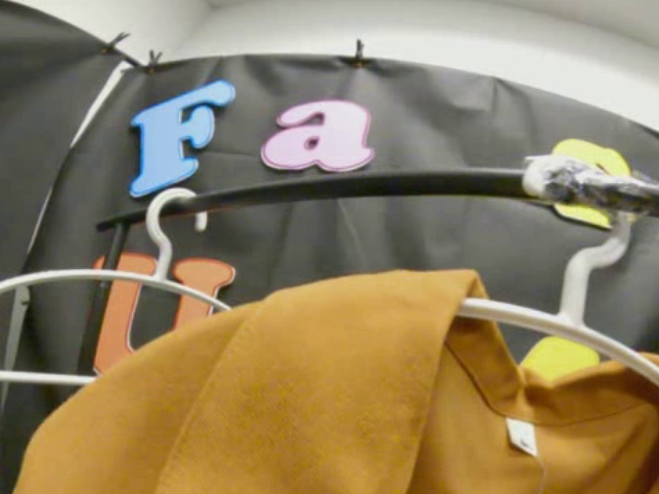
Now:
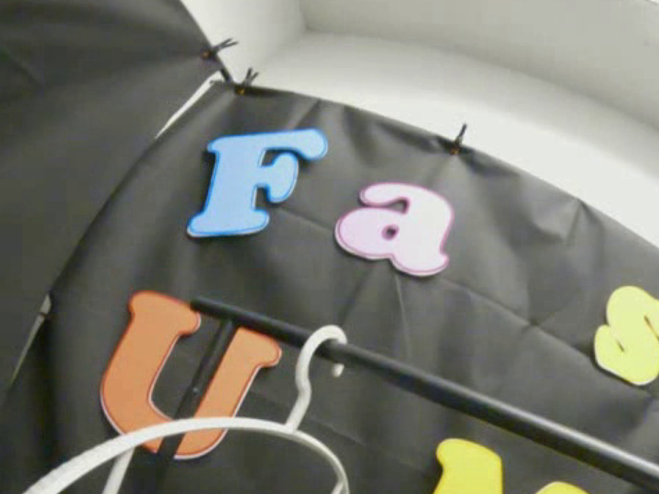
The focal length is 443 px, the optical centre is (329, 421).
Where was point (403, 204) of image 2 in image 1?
[318, 118]
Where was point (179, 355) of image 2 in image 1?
[151, 301]
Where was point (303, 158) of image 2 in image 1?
[216, 106]
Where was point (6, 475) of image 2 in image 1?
[18, 450]
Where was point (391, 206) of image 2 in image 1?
[308, 122]
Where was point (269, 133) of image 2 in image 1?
[182, 96]
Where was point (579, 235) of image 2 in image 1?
[502, 106]
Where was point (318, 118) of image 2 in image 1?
[223, 71]
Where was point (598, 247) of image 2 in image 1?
[527, 114]
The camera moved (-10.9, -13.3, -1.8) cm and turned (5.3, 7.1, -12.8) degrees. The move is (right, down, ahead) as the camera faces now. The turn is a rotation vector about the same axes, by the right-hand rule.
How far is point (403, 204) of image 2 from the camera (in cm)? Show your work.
Match in image 1: (318, 118)
Lens distortion: too large to triangulate
Depth by eye ≈ 77.2 cm
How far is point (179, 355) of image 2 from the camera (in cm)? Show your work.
Match in image 1: (151, 301)
Lens distortion: too large to triangulate
Depth by eye ≈ 74.1 cm
